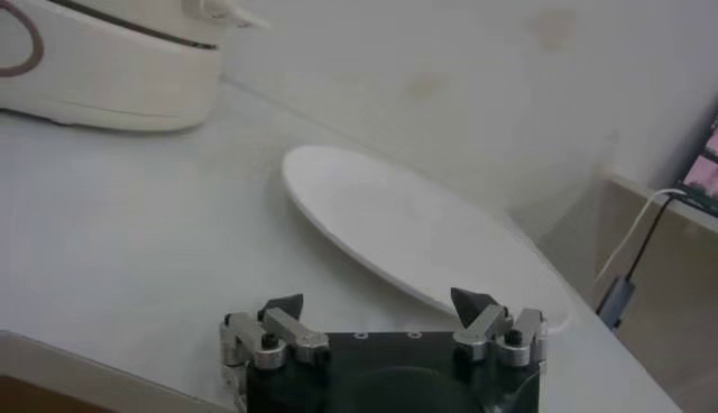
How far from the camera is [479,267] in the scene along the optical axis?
1.275 ft

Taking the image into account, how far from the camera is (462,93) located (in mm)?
674

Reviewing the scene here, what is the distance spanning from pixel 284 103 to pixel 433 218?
14.97 inches

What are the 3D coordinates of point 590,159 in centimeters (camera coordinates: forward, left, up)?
(71.6, -44.7, 10.4)

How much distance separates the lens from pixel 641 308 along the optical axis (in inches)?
31.53

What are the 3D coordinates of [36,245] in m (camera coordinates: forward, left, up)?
(0.181, 0.161, -0.016)

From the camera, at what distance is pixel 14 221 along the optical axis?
0.618 feet

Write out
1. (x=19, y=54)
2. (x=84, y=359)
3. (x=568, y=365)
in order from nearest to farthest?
(x=84, y=359), (x=19, y=54), (x=568, y=365)

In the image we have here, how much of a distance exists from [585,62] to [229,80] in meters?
0.641

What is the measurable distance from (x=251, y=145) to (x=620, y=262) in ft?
1.928

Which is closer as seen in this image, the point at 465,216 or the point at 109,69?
the point at 109,69

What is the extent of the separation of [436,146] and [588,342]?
43.9cm

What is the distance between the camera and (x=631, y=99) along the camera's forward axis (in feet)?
2.223

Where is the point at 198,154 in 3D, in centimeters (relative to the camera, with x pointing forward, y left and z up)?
(35.5, 15.8, 5.7)

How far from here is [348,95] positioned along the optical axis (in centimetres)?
67.6

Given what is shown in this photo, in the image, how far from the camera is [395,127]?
696 millimetres

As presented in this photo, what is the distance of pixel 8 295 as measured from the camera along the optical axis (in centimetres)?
15.3

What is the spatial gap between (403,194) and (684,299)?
0.740 metres

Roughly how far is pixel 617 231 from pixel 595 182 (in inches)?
4.90

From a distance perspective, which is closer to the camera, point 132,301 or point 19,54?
point 132,301

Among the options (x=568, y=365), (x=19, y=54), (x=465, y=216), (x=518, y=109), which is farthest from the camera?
(x=518, y=109)

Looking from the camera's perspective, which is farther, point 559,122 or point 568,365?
point 559,122

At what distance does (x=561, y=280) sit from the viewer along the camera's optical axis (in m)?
0.509
